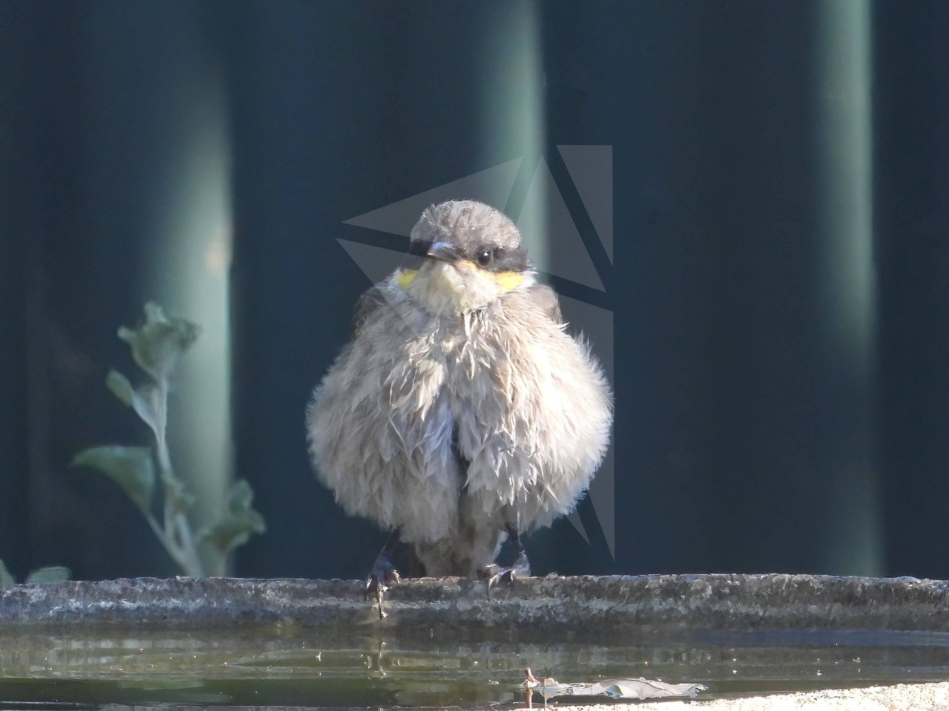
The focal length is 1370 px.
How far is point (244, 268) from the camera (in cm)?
54.8
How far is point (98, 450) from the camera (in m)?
0.546
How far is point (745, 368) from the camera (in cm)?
54.8
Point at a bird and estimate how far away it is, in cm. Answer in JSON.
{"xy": [460, 401], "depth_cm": 44.2}
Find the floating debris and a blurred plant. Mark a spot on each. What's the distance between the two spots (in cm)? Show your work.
Floating debris: at (609, 689), depth: about 34.8 cm
Blurred plant: at (144, 461), depth: about 54.6 cm
Gap in the image plane: about 17.1 cm
Depth gap = 54.6 - 34.8 = 19.8 cm
Straight-line distance = sqrt(gap in the image plane^2 + depth gap^2) = sqrt(17.1^2 + 19.8^2) = 26.2 cm
